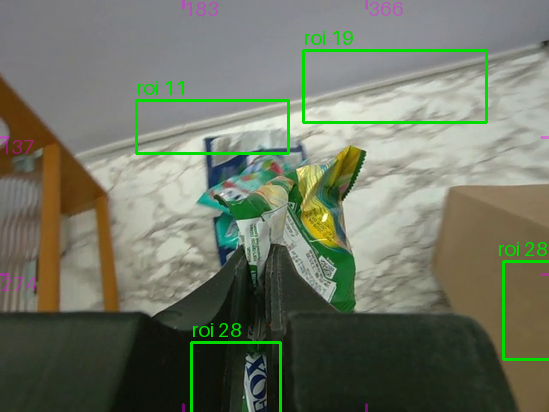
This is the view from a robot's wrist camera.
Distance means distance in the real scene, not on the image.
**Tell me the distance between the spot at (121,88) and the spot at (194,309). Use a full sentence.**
distance from the spot at (121,88) to the spot at (194,309) is roughly 65.7 centimetres

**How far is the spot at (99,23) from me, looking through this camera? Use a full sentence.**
The camera sees the spot at (99,23) at a depth of 52.4 centimetres.

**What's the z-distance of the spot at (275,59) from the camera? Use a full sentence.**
The range from the camera to the spot at (275,59) is 63.9 centimetres.

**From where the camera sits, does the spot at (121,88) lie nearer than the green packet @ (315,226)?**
no

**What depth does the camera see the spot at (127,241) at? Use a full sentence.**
The spot at (127,241) is at a depth of 57.4 centimetres.

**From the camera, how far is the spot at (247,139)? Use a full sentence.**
The distance from the camera to the spot at (247,139) comes out to 61.0 centimetres.

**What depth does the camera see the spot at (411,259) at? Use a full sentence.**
Seen from the camera, the spot at (411,259) lies at a depth of 50.0 centimetres.

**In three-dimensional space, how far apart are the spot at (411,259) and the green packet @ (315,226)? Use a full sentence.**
The actual distance between the spot at (411,259) and the green packet @ (315,226) is close to 36.0 centimetres.

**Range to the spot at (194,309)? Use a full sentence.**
The z-distance from the camera to the spot at (194,309) is 7.8 centimetres.

